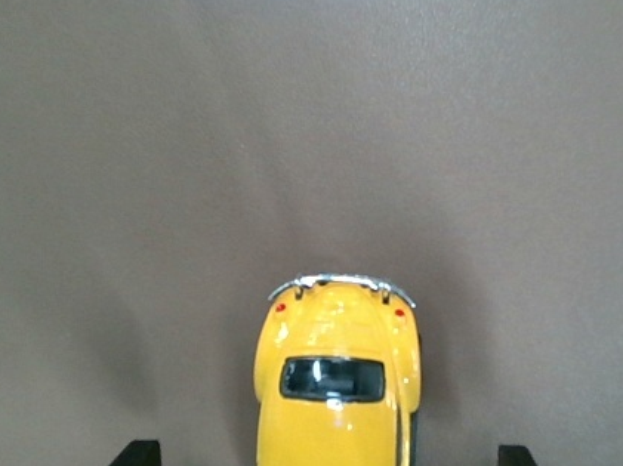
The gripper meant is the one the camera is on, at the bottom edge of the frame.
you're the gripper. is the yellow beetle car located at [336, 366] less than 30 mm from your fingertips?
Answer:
no
